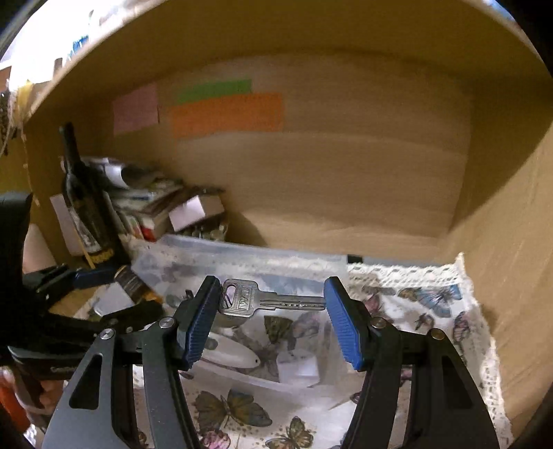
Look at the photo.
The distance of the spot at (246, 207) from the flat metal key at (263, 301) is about 27.8 cm.
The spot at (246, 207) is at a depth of 38.1 cm.
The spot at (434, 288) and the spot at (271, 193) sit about 31.1 cm from each other.
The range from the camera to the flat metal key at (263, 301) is 11.7 cm.
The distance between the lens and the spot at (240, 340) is 22.3 cm.
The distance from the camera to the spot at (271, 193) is 35.6 cm.
